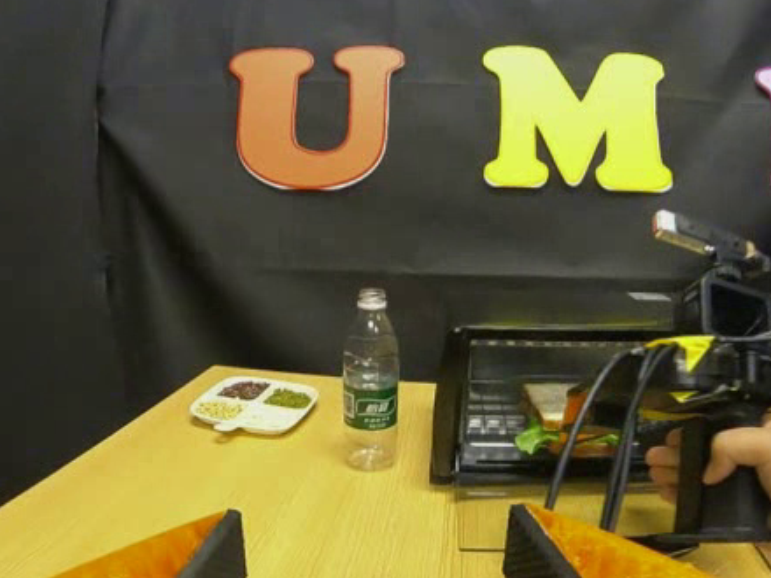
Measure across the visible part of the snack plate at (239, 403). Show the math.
True size ≈ 16.0 cm
Edge pixels: (193, 401), (311, 407)
Size in the image = sqrt((311 - 193)^2 + (407 - 401)^2) = 118 px
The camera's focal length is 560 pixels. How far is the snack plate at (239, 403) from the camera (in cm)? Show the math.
Distance from the camera = focal length * true size / size in the image = 560 * 16.0 / 118 = 75.9 cm
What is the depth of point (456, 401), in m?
0.518
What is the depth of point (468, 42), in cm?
90.1
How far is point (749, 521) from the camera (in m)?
0.242
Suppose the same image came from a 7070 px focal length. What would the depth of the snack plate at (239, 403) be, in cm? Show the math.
Distance from the camera = focal length * true size / size in the image = 7070 * 16.0 / 118 = 958.6 cm
